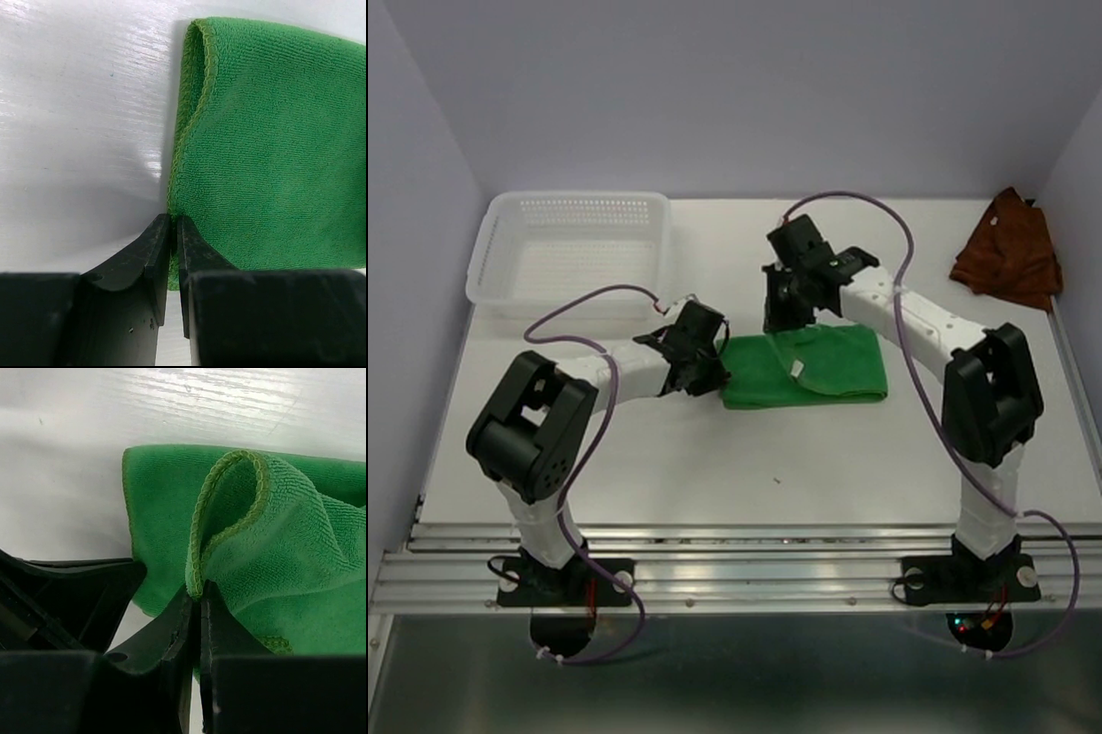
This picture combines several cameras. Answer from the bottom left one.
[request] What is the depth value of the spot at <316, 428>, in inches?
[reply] I'd say 7.9 inches.
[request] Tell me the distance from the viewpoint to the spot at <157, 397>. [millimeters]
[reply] The spot at <157, 397> sits about 231 millimeters away.
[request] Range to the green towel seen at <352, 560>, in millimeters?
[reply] Looks like 166 millimeters.
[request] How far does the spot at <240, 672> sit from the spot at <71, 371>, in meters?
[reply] Approximately 0.268 meters.
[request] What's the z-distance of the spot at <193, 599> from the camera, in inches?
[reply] Looks like 4.8 inches.
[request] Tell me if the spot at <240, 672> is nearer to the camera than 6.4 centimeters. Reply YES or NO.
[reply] YES.
